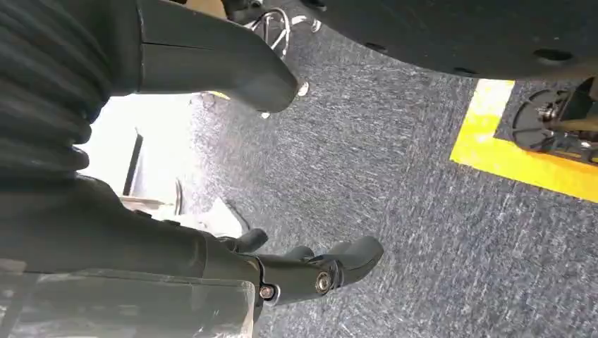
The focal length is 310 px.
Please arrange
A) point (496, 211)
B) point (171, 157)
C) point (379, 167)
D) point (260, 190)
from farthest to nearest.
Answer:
point (171, 157)
point (260, 190)
point (379, 167)
point (496, 211)

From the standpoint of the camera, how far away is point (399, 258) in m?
0.636

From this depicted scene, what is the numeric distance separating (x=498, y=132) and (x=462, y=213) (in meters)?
0.156

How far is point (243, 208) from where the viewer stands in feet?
3.619

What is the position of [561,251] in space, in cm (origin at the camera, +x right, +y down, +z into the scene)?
(38.6, 11.9, 44.5)

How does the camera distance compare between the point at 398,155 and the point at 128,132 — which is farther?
the point at 128,132

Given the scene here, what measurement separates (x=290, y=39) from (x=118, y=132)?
1.454m

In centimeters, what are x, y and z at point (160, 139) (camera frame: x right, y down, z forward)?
(-84.6, -19.6, 185.2)

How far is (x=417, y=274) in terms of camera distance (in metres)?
0.602

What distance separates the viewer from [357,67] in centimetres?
79.2

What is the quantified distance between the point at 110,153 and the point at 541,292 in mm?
2138

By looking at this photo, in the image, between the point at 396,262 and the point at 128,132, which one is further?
the point at 128,132

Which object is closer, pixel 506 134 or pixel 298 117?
pixel 506 134

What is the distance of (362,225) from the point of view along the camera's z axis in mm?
718

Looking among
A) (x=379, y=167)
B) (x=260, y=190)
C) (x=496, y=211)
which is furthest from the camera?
(x=260, y=190)

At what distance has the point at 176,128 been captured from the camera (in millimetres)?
1704

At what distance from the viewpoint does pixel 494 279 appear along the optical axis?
1.648 ft

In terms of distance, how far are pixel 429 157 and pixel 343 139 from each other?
9.52 inches

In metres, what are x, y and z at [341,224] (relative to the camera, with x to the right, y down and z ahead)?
(0.106, 0.133, 0.764)

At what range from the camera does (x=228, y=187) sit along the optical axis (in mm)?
1197

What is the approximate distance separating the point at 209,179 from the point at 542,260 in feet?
3.799

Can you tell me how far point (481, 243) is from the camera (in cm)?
52.5

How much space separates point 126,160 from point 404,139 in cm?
187.5
